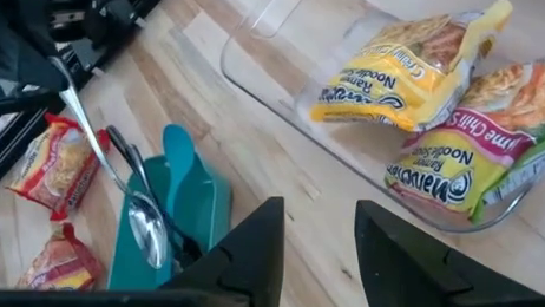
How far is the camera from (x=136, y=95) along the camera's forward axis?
56.7cm

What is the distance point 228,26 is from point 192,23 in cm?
7.5

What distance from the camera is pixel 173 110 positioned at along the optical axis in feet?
1.676

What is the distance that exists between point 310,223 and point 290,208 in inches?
1.06

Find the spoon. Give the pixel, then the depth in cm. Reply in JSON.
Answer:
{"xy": [149, 230], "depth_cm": 38.2}

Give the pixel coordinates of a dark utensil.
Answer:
[129,156]

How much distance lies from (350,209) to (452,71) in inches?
5.74

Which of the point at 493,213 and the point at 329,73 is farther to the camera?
the point at 329,73

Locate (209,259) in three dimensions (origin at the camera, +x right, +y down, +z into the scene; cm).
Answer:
(-1.1, 1.9, 6.9)

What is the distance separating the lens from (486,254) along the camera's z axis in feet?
0.896

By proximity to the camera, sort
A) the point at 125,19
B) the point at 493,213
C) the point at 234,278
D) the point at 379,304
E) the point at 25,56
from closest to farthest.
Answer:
the point at 234,278, the point at 379,304, the point at 493,213, the point at 25,56, the point at 125,19

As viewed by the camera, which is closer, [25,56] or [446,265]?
[446,265]

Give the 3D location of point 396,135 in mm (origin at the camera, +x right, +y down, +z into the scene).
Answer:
(112, -16, 339)

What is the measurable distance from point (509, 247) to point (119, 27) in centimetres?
60.9

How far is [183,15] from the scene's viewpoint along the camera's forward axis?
1.904 ft

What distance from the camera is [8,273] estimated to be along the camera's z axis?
1.858 feet

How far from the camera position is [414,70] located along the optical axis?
0.860 feet

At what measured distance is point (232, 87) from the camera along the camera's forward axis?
0.469m

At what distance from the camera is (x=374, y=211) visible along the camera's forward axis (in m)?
0.092
